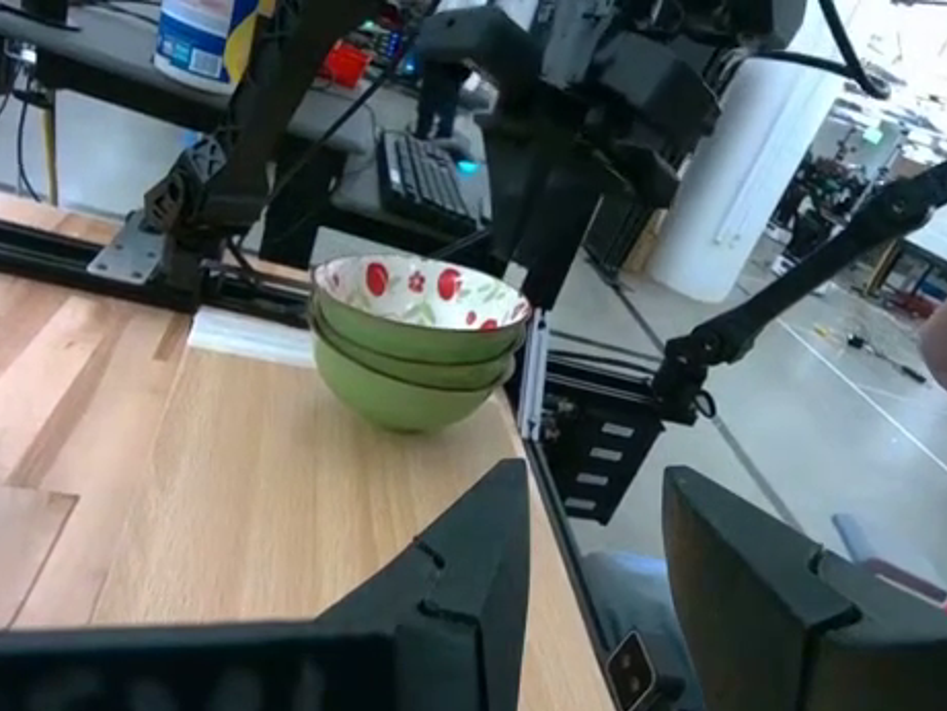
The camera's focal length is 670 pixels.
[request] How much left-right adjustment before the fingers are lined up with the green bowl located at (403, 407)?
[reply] 84 mm left.
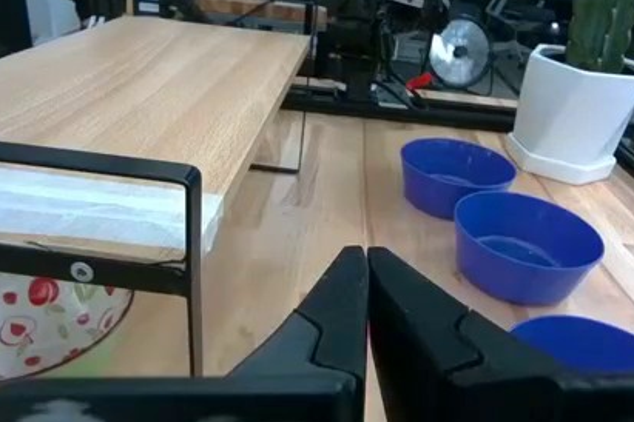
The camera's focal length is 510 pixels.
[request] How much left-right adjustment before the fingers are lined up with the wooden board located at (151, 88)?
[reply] 122 mm left.
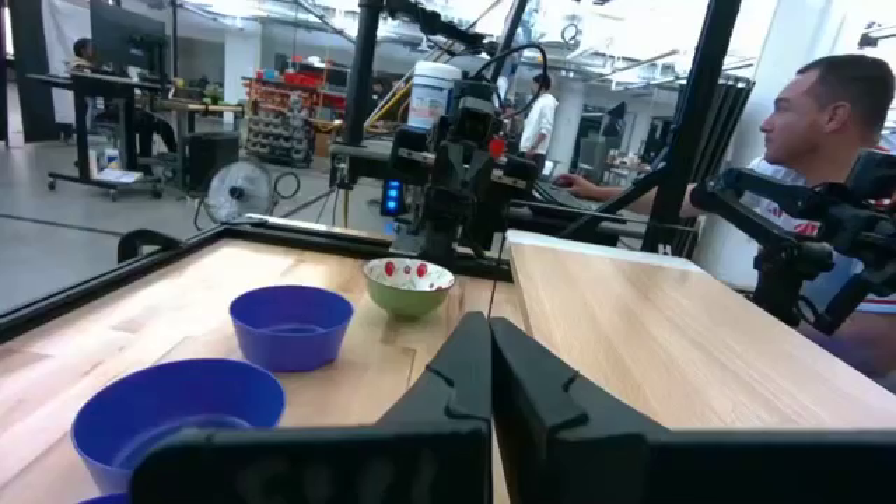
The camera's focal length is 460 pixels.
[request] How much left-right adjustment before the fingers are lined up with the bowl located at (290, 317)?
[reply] 160 mm left.
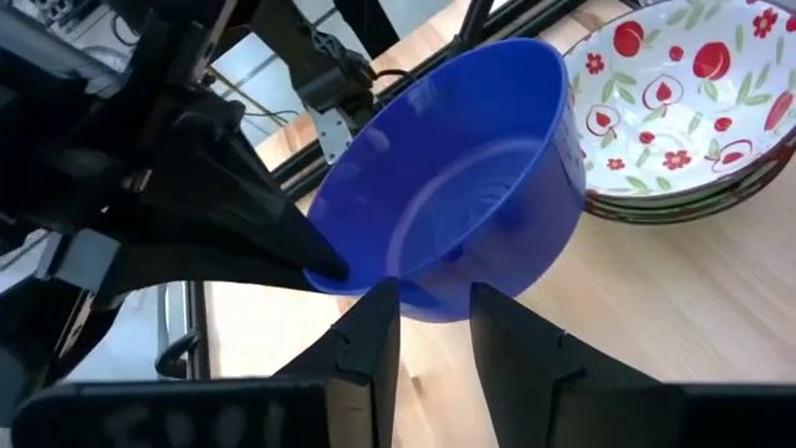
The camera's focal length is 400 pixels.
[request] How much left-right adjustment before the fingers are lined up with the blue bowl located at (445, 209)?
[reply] 11 mm right.
